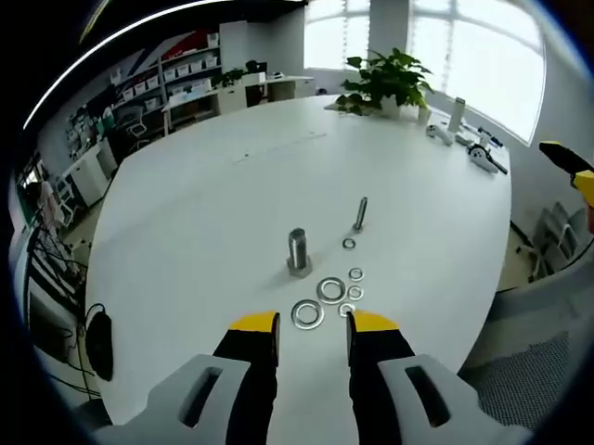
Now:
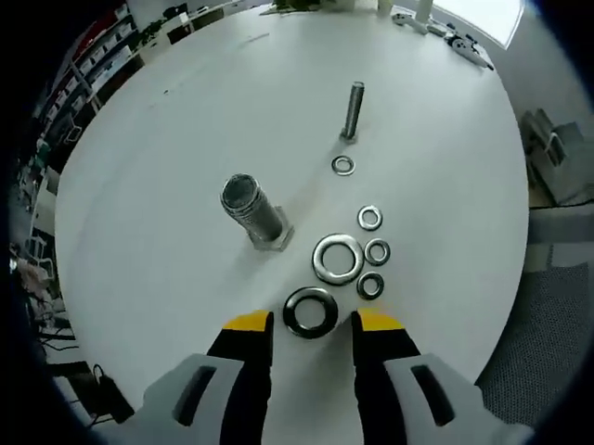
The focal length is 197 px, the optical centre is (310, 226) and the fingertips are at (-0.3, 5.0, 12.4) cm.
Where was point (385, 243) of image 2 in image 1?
[362, 289]
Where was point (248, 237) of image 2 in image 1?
[286, 264]
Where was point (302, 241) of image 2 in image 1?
[314, 277]
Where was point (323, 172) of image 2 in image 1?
[336, 245]
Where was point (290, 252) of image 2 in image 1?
[306, 281]
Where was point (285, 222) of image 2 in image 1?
[309, 263]
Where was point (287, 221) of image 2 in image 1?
[310, 263]
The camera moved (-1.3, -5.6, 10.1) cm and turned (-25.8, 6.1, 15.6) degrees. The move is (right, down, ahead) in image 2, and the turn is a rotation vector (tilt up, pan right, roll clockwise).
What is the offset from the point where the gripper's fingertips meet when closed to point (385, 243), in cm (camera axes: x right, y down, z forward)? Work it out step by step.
Same point in image 1: (362, 289)
Lens distortion: too large to triangulate
Estimated depth: about 13.5 cm
Right of the camera: about 5.4 cm
Down from the camera: about 1.2 cm
From the fingertips = (right, down, depth) - fingertips = (5.4, 1.2, 13.5) - (-0.3, 5.0, 12.4) = (5.7, -3.8, 1.1) cm
Between the fingers? no
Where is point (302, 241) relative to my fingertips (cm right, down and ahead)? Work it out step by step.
Same point in image 1: (314, 277)
Lens distortion: small
Corrected for the turn = (314, 277) rotated by (25.8, -6.1, -15.6) degrees = (294, 188)
Parallax in y = 188 - 241 = -53 px
Pixels from centre = 188 - 226 = -38 px
Depth = (focal length * move down - pixels from centre * move ahead) / parallax = (197 * (-5.6) - (-38) * 10.1) / (-53) = (-1103.2 - (-383.8)) / (-53) = -719.4 / (-53) = 13.6 cm
Right of the camera = (x - centre x) * depth / focal length = (302 - 310) * 13.6 / 197 = -0.6 cm
Down from the camera = (y - centre y) * depth / focal length = (241 - 226) * 13.6 / 197 = 1.0 cm
From the fingertips = (right, down, depth) - fingertips = (-0.6, 1.0, 13.6) - (-0.3, 5.0, 12.4) = (-0.3, -4.0, 1.2) cm
Between the fingers? no
